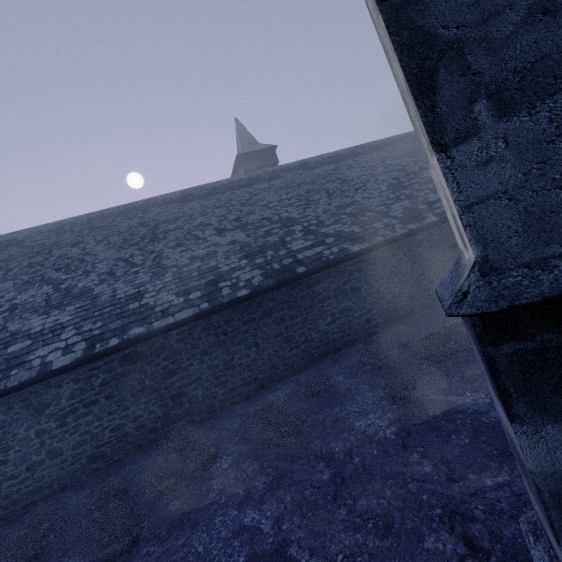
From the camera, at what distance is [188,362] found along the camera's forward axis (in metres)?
7.91

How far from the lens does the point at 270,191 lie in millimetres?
14117

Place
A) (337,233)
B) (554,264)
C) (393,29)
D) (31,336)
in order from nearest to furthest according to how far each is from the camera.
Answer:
1. (554,264)
2. (393,29)
3. (31,336)
4. (337,233)

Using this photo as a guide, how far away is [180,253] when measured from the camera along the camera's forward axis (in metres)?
10.2

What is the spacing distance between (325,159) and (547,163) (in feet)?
55.6

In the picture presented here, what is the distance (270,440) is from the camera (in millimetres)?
5391

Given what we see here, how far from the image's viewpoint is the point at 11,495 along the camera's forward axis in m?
6.59

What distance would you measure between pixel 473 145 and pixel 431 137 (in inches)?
8.3

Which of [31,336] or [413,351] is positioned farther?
[31,336]

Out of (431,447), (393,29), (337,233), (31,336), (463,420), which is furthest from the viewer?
(337,233)

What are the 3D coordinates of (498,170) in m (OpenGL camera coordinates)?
(1.12, 0.57, -1.45)

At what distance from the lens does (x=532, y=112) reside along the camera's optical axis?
4.42 feet

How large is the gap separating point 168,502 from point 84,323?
5.41 meters

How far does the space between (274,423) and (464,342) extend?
180 inches

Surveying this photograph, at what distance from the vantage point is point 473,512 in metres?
2.92

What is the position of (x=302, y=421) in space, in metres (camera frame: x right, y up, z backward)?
(0.42, -2.75, -5.51)

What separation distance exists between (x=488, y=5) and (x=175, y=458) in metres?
7.26

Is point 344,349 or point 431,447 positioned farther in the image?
point 344,349

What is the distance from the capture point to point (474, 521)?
9.30 ft

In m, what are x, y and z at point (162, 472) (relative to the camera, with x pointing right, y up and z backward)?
(-2.30, -3.71, -5.44)

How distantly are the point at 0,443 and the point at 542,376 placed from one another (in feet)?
33.0

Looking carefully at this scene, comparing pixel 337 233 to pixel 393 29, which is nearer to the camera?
pixel 393 29

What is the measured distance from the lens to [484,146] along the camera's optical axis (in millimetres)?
1456
